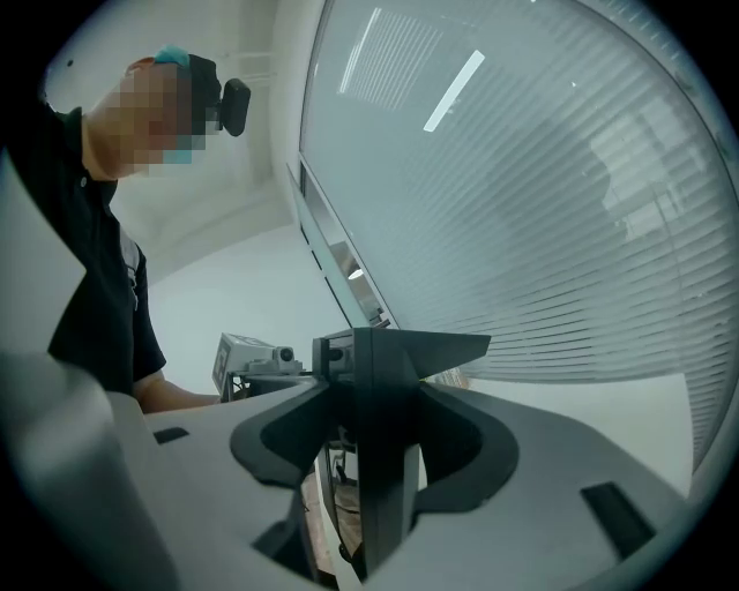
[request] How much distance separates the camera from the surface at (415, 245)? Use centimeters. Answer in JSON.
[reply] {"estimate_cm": 56.0}
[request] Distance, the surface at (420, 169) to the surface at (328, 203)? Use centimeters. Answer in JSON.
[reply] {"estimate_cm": 66.2}
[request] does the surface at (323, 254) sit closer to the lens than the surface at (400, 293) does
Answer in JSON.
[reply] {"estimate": false}
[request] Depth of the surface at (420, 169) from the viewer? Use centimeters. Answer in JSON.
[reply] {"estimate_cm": 40.8}
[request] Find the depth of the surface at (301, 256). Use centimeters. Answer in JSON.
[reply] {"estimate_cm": 177.1}
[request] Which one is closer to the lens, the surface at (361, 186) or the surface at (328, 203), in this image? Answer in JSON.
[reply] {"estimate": "surface at (361, 186)"}
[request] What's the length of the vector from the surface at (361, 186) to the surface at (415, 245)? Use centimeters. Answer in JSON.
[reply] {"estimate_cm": 33.9}
